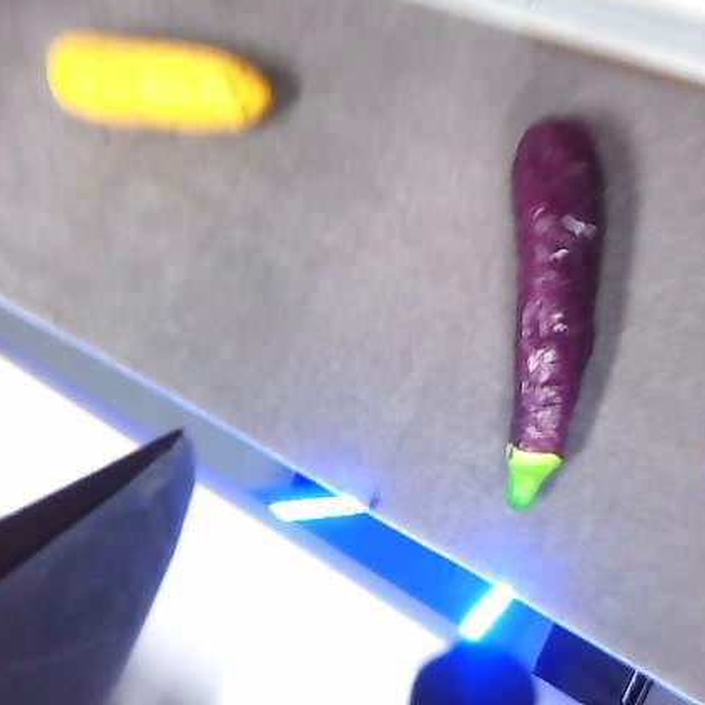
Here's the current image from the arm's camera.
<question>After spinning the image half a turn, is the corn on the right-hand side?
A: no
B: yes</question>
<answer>B</answer>
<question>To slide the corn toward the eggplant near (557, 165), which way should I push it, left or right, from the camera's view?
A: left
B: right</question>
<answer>B</answer>
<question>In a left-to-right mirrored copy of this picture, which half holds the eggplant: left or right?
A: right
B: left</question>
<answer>B</answer>
